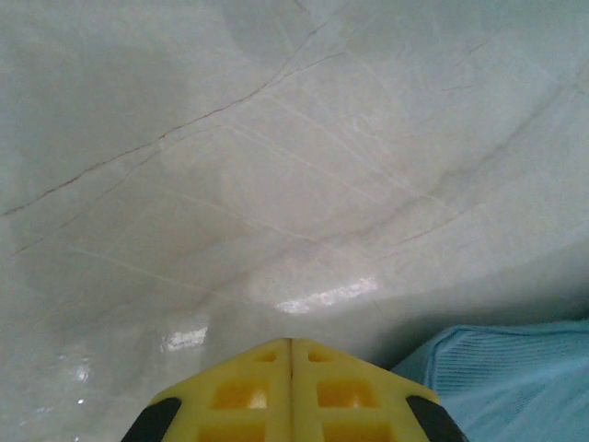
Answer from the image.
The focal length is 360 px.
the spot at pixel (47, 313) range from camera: 8.7 centimeters
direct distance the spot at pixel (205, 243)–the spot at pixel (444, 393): 10.2 centimeters
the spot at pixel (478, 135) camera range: 12.7 centimeters
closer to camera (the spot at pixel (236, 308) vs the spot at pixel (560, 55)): The spot at pixel (236, 308)
